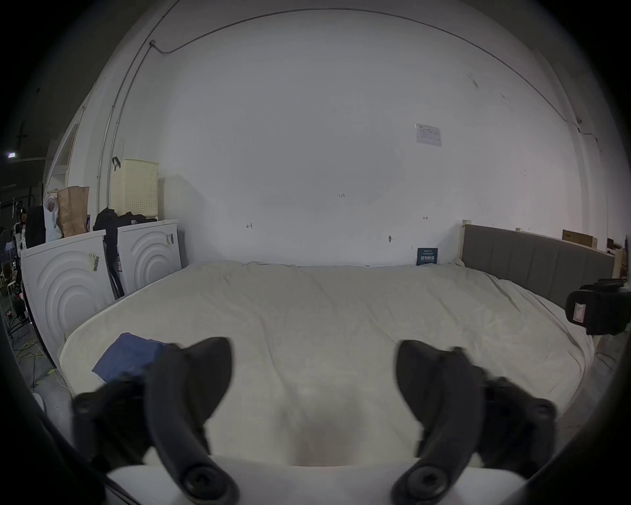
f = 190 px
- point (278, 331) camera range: 0.491 m
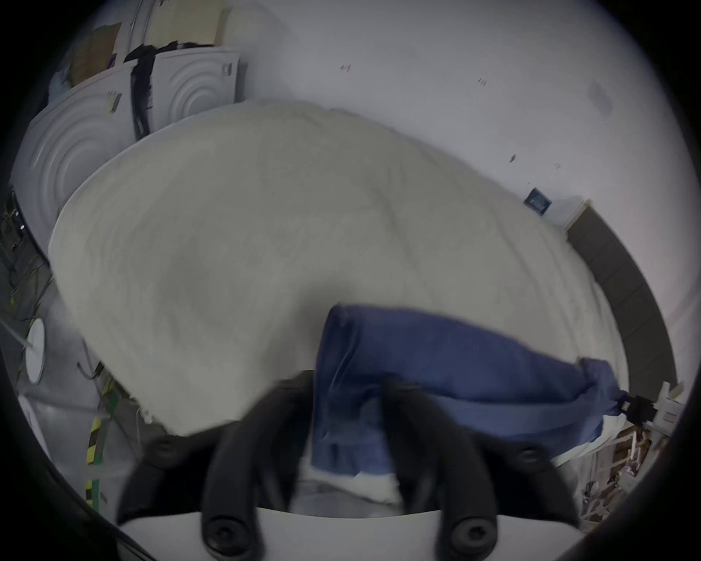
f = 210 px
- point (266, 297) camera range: 0.172 m
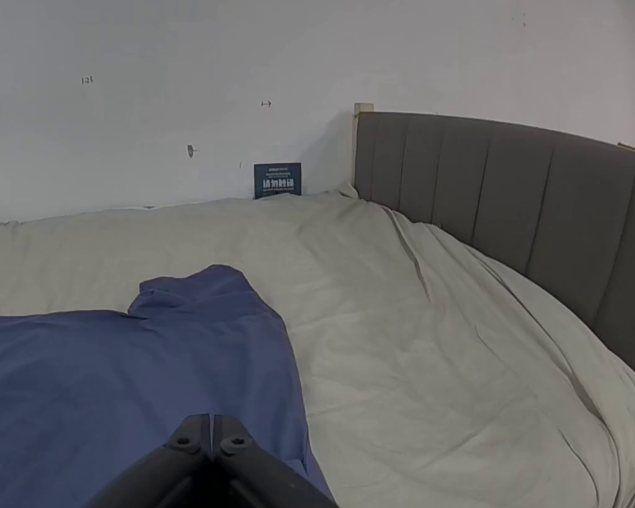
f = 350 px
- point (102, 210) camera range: 1.060 m
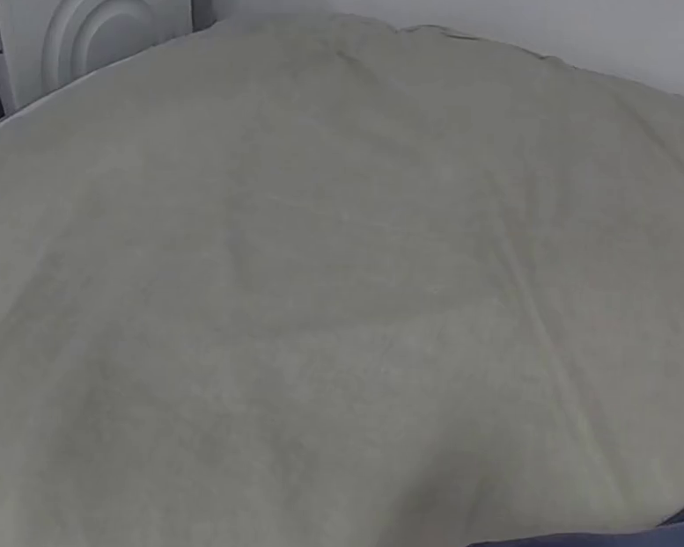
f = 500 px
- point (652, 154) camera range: 0.514 m
